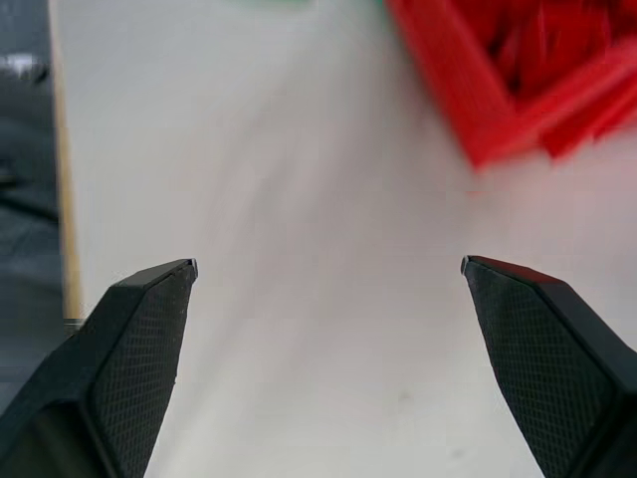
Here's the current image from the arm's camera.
> Let me know the depth of the spot at pixel (115, 316). Round it.
around 7 centimetres
> Let me know the depth of the spot at pixel (161, 395). Round it.
around 8 centimetres
> Let me know the depth of the spot at pixel (530, 373). Round it.
around 7 centimetres
> Let me know the depth of the spot at pixel (499, 48). Round it.
around 21 centimetres
> Let me know the depth of the spot at pixel (587, 440). Round it.
around 6 centimetres
> Let me know the depth of the spot at pixel (100, 310). Round it.
around 7 centimetres
